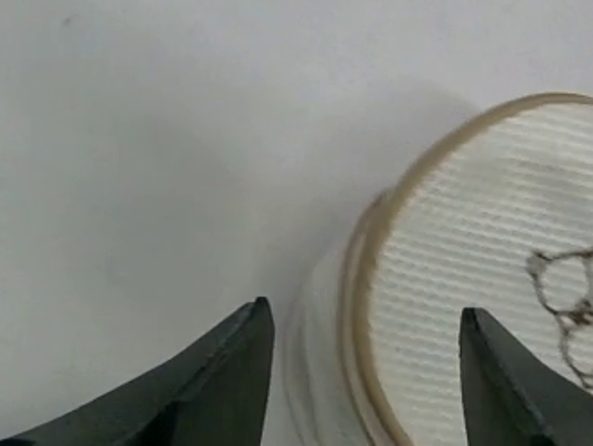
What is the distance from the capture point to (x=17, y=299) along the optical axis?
0.282m

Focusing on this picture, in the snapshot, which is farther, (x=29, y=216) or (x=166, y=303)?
(x=166, y=303)

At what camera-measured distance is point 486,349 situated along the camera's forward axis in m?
0.112

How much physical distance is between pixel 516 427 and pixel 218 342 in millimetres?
56

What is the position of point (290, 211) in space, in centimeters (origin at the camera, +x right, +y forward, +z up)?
(-0.2, 34.1, 0.6)

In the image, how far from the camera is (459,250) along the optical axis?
0.248 metres

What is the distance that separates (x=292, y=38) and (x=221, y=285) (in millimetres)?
124

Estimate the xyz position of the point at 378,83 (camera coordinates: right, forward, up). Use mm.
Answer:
(44, 372, 74)

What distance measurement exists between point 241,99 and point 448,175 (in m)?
0.122

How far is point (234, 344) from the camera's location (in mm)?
118

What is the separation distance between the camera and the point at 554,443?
7.3 cm

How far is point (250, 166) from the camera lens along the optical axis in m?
0.332

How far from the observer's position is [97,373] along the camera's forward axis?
0.294m

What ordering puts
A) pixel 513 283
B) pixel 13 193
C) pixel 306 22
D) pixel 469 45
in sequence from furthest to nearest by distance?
pixel 469 45 > pixel 306 22 > pixel 13 193 > pixel 513 283

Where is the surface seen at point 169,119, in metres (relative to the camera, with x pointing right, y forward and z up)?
(-0.054, 0.315, 0.045)

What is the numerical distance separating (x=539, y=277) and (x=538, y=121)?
2.30 inches

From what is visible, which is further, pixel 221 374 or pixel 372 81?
pixel 372 81

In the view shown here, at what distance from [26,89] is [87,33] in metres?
0.034

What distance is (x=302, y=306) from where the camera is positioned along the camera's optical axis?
34.1 centimetres

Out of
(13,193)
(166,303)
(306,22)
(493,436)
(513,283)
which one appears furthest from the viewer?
(306,22)

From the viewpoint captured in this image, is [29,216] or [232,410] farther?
[29,216]

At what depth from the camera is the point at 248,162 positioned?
1.091 ft

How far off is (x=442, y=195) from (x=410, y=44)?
16.3cm
